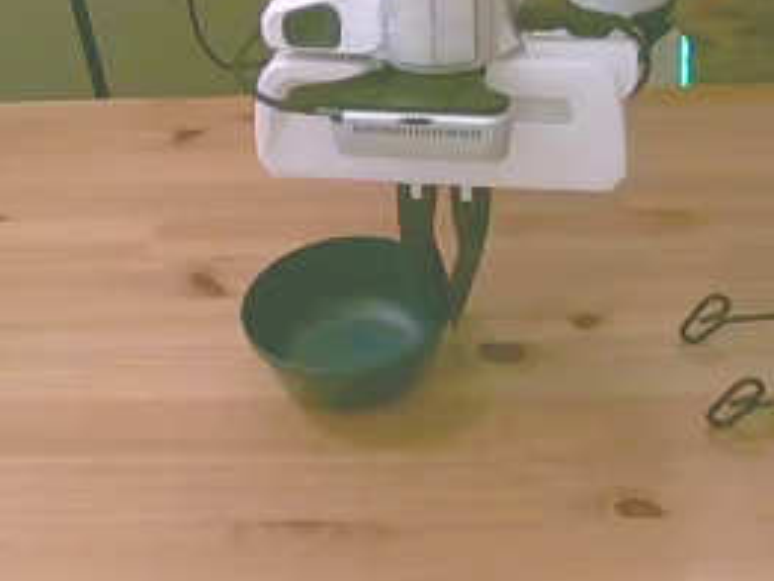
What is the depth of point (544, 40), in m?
0.593
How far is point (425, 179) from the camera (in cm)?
62.5
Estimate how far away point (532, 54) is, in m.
0.585
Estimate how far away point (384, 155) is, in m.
0.620
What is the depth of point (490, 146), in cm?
60.8
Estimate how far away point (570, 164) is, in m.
0.606
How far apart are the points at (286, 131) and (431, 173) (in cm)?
8.0
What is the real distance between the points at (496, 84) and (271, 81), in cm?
11.6
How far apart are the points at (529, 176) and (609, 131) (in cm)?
4.9
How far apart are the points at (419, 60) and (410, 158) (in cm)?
7.1
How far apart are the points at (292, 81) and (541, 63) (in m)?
0.129
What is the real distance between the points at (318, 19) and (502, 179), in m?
0.128
